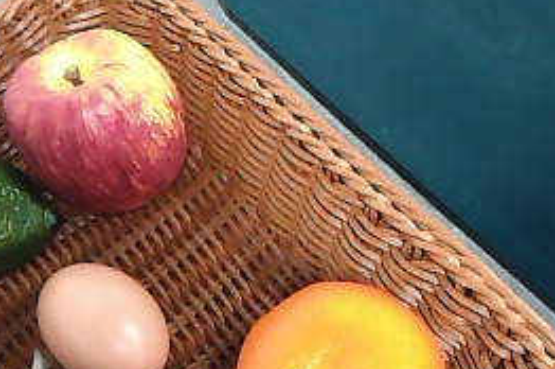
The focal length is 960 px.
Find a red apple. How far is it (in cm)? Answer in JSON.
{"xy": [96, 119], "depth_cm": 37.3}
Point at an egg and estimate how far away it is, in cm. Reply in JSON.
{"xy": [104, 327], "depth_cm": 36.4}
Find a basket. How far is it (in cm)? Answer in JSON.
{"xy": [278, 208], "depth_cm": 40.9}
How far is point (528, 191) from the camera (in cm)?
41.5
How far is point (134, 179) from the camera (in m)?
0.392
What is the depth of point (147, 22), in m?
0.430
